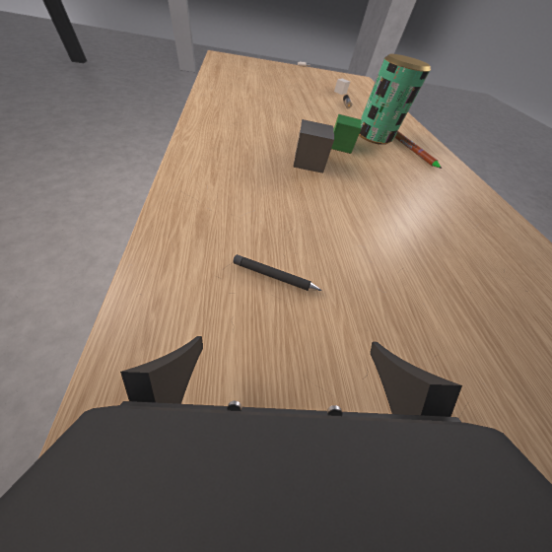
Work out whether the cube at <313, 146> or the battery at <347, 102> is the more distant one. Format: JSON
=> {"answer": "battery"}
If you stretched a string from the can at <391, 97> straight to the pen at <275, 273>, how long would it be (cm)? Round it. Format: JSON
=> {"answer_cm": 38}
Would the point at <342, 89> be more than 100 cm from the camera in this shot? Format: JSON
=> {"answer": false}
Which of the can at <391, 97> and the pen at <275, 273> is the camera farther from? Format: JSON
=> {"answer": "can"}
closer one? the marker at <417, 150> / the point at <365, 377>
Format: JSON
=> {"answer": "point at <365, 377>"}
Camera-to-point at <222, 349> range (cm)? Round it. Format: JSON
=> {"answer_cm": 15}
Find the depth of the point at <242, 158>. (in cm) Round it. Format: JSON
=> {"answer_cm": 31}
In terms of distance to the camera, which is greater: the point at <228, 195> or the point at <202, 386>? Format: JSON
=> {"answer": "point at <228, 195>"}
